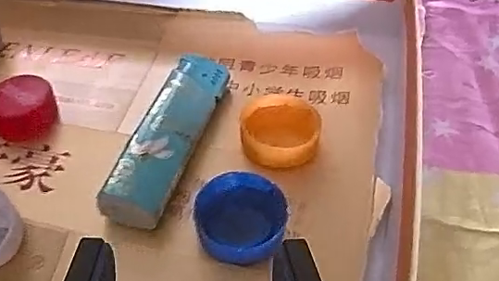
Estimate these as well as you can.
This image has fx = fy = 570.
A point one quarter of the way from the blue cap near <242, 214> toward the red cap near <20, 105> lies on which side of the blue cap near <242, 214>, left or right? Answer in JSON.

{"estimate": "left"}

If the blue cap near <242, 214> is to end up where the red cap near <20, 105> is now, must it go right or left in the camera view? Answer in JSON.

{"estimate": "left"}

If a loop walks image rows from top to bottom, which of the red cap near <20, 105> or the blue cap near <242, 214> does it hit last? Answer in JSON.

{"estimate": "the blue cap"}

